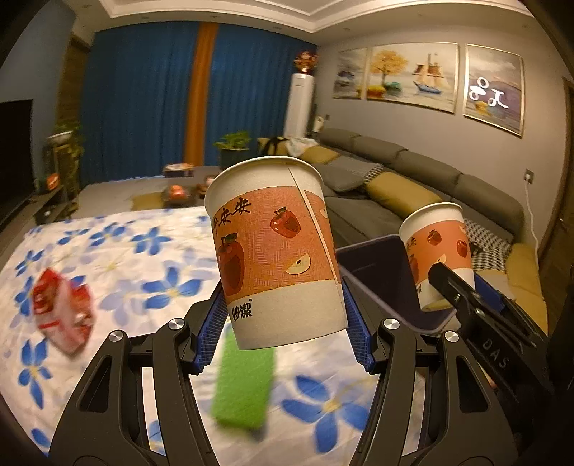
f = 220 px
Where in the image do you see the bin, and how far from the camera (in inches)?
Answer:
(373,265), 18 inches
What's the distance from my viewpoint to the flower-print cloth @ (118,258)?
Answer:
13 inches
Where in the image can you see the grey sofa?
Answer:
(426,169)
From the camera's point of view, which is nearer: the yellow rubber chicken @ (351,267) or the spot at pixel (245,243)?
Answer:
not in the image
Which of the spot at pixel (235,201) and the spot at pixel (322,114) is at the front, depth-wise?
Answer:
the spot at pixel (235,201)
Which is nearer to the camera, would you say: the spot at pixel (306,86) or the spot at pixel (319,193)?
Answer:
the spot at pixel (319,193)
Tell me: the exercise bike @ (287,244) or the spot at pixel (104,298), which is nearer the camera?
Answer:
not in view
